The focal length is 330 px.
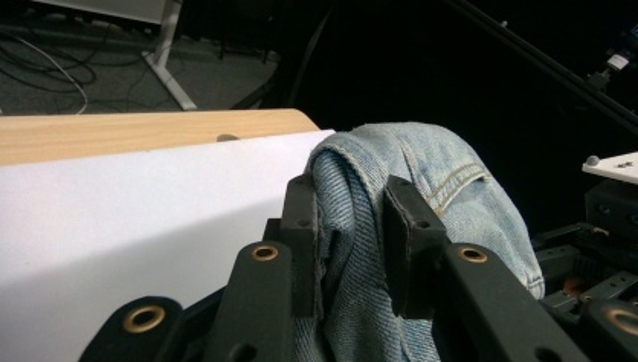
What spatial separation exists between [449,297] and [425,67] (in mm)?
1376

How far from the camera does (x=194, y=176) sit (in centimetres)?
42.2

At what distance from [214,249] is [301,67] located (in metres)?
1.302

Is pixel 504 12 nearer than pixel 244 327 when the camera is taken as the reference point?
No

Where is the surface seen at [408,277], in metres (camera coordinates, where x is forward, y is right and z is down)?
(0.078, 0.021, 0.023)

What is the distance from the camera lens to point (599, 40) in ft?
3.154

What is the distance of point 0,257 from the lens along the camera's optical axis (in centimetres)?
25.9

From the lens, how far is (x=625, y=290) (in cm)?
19.4

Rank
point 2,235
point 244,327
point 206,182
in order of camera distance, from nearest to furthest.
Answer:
1. point 244,327
2. point 2,235
3. point 206,182

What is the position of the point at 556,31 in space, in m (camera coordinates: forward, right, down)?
(1.019, 0.737, -0.465)

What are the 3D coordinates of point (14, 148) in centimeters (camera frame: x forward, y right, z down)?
(35.0, -32.4, -3.4)

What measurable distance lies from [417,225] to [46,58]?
1.874 m

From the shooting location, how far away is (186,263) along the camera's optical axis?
332mm

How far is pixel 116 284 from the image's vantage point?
286 millimetres

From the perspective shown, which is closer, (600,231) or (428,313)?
(428,313)

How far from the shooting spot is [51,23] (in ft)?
5.229

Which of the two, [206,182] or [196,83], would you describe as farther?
[196,83]

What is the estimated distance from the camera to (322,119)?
1.646 m

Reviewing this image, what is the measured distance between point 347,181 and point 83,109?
62.08 inches

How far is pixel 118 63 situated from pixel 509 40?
5.650 feet

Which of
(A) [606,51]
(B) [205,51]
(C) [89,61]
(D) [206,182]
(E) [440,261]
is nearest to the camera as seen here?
(E) [440,261]

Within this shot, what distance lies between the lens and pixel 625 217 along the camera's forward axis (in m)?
0.217

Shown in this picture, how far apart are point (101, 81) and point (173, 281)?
1.548m
